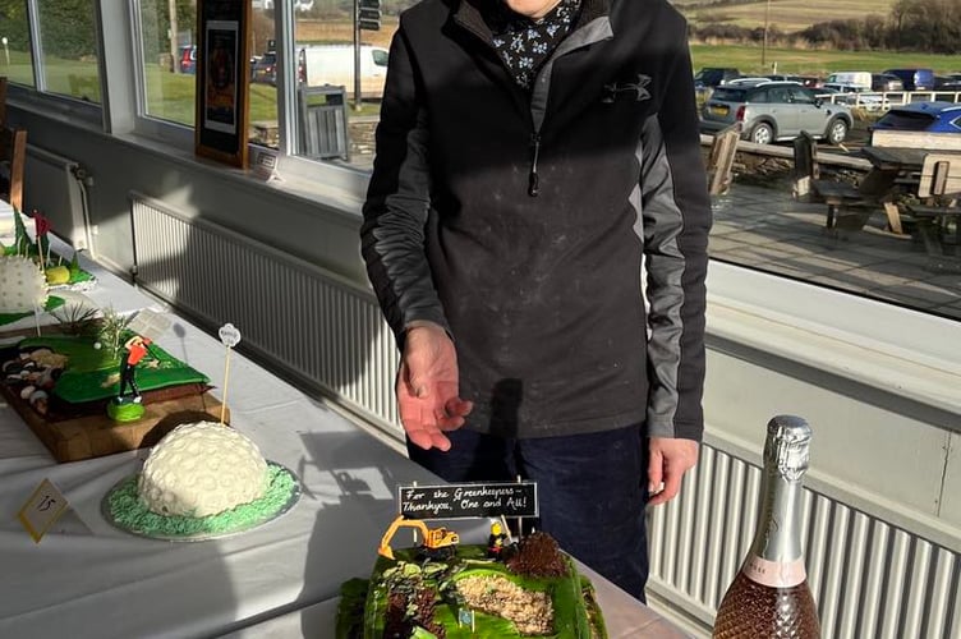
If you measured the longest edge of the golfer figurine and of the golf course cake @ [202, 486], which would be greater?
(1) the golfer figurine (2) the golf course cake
2
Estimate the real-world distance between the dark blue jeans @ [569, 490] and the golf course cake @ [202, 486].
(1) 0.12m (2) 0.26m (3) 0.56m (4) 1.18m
3
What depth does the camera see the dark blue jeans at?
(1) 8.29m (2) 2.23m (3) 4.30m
2
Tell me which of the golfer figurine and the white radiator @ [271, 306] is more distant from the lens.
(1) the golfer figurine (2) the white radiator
2
